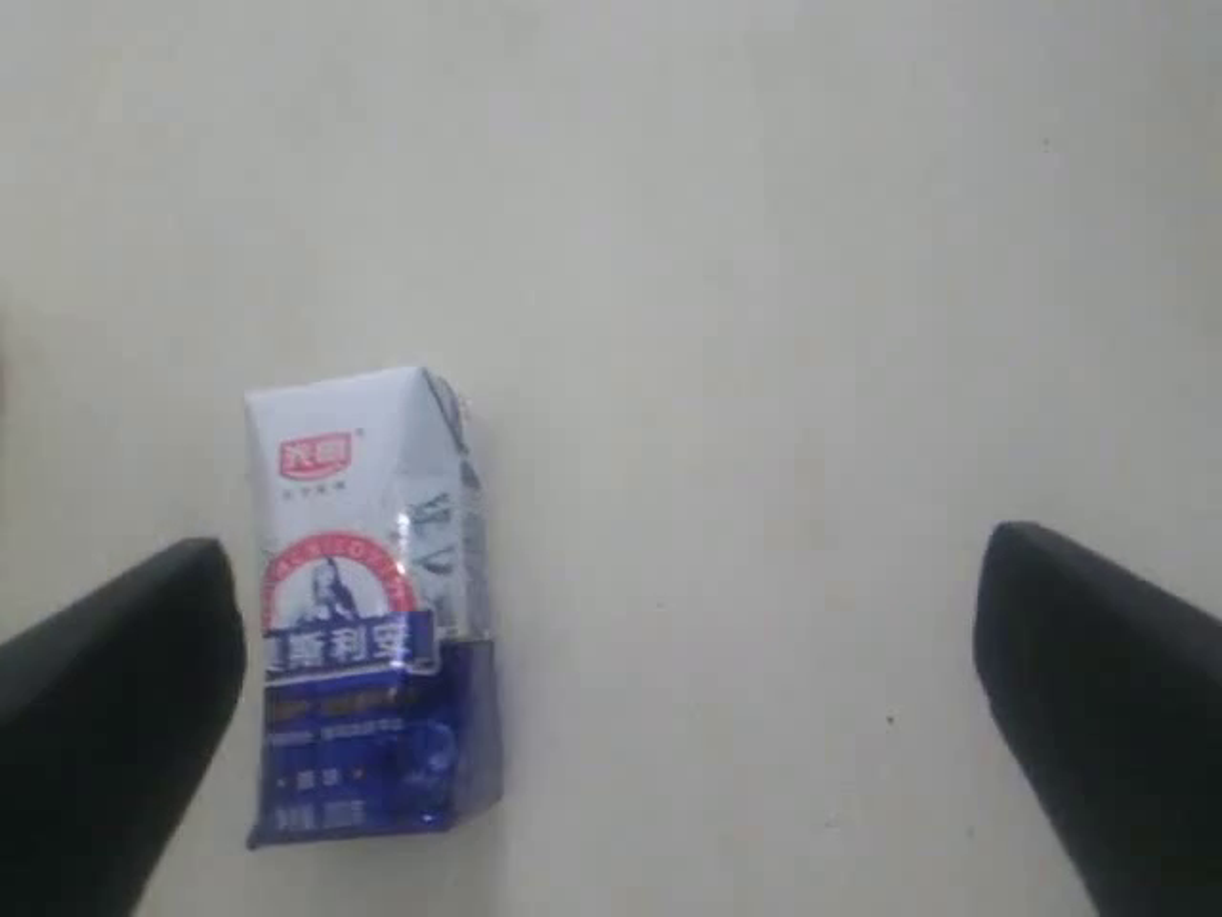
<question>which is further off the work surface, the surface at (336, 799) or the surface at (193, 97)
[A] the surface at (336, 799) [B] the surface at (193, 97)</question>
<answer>A</answer>
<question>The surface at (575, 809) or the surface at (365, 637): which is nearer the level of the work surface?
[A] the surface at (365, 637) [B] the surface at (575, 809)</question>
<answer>B</answer>
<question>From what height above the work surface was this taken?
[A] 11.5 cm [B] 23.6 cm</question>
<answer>B</answer>
